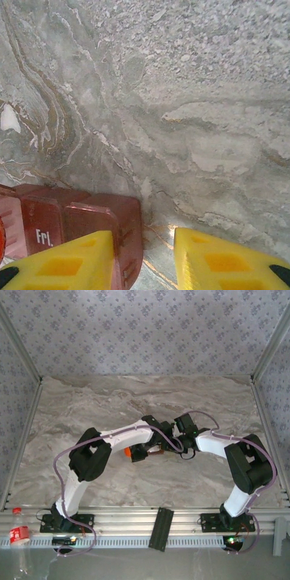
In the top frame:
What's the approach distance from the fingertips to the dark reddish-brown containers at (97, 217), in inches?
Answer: 0.4
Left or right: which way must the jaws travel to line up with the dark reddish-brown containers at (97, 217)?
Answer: left
